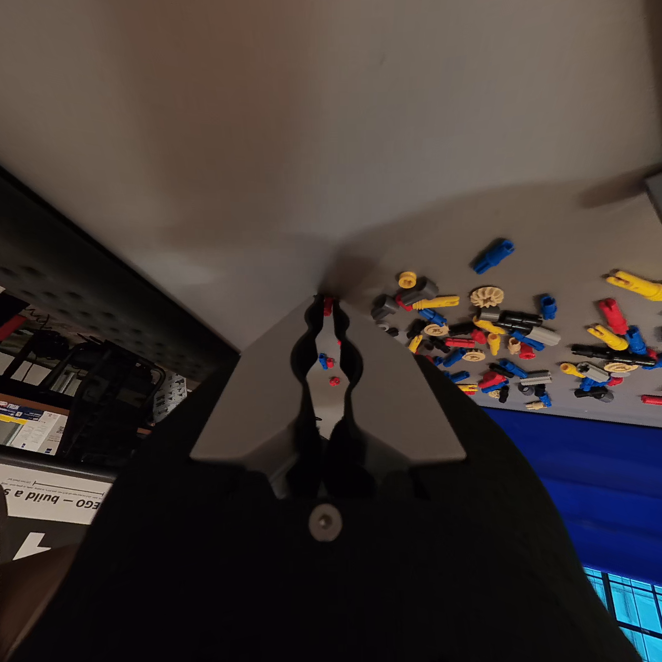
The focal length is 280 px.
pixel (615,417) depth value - 218 millimetres.
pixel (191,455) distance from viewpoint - 65 millimetres.
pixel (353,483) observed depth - 168 millimetres.
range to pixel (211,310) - 194 millimetres.
